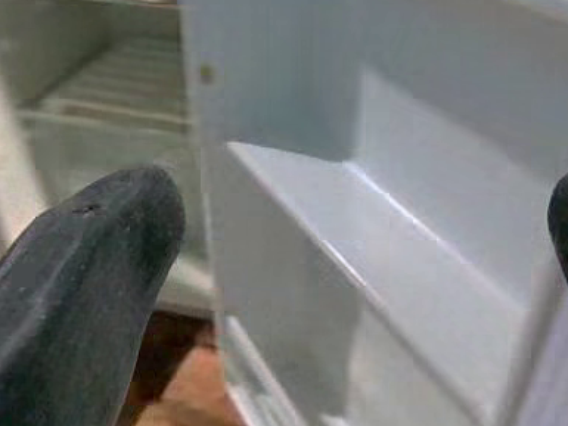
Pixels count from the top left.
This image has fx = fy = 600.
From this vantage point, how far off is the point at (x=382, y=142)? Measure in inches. 16.6 in
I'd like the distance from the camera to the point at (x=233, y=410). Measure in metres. 0.797 m
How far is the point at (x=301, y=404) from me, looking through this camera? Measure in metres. 0.594 m
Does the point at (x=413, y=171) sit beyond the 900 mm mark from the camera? No
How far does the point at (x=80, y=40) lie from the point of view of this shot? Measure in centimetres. 91.2 cm
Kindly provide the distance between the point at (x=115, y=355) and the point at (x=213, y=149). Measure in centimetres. 42.9 cm
